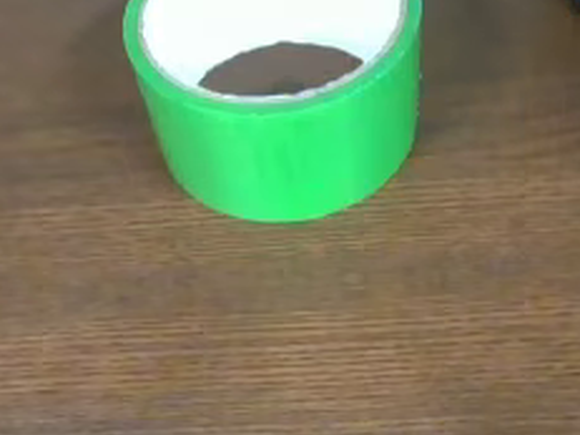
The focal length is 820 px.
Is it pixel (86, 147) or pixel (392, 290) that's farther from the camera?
pixel (86, 147)

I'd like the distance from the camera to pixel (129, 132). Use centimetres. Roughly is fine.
29

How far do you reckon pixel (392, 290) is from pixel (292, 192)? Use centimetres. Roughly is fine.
4

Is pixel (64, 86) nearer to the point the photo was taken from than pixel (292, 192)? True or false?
False

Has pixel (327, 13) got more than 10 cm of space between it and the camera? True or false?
True

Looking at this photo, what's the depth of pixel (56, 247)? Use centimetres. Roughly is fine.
26

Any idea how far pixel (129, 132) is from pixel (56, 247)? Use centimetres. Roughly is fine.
5

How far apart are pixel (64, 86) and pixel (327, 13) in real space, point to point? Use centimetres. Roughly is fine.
10

